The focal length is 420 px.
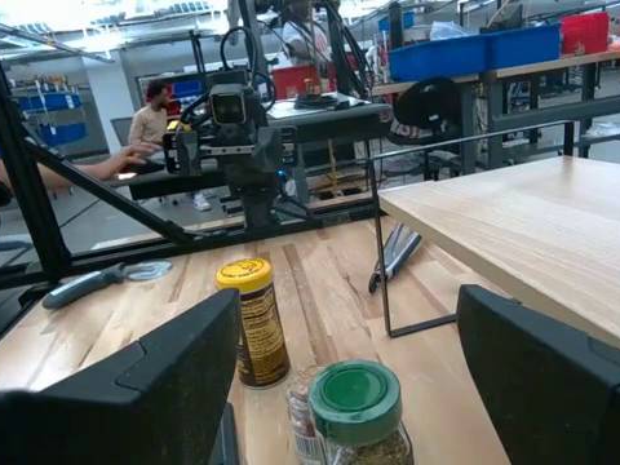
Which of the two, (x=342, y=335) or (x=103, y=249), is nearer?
(x=342, y=335)

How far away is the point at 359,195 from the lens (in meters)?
0.89

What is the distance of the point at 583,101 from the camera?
10.120ft

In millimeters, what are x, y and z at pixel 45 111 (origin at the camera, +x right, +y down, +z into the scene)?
(-2804, -1281, 4473)

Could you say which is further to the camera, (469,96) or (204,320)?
(469,96)

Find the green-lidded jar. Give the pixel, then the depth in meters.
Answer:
(354, 412), 0.185 meters

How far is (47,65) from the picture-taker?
436.6 cm

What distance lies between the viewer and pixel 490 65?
2.71 m

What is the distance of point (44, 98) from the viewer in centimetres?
443.8

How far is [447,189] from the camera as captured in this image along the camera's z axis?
356 millimetres

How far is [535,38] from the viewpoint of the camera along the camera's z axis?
105.80 inches

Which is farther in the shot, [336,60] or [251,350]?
[336,60]

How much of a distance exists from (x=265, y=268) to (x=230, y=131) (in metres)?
0.29

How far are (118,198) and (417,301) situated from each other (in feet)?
1.71

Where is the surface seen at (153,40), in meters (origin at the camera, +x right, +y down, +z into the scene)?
(-1.621, -1.981, 4.358)

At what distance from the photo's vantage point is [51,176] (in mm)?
732

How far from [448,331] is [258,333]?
0.626 feet

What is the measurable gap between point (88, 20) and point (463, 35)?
3656 mm
